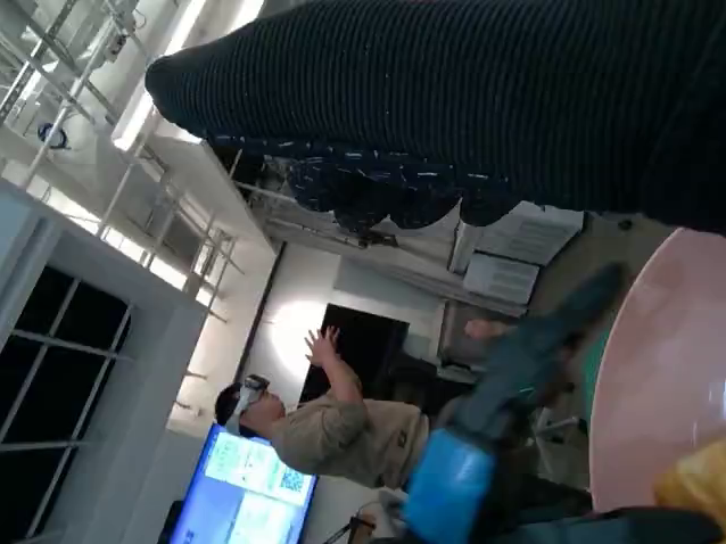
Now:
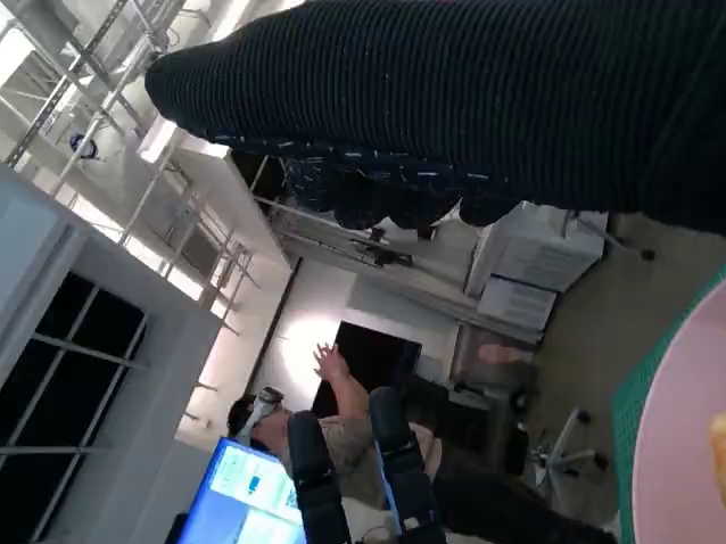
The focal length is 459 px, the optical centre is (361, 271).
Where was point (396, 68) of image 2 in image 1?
moved
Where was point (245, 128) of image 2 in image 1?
on the gripper
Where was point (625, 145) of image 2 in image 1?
on the gripper
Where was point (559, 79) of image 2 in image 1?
on the gripper
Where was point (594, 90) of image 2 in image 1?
on the gripper
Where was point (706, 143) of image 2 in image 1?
on the gripper
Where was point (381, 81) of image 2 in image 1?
moved
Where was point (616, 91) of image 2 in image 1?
on the gripper
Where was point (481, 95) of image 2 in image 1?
on the gripper
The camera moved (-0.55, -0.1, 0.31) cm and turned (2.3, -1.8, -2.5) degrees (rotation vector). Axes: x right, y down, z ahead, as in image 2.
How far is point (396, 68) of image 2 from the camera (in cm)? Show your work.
In image 1: it moved, so can't triangulate
Depth by eye ≈ 7.9 cm
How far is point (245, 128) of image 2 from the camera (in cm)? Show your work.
In image 1: it moves with the camera, so can't triangulate
Depth by eye ≈ 9.2 cm
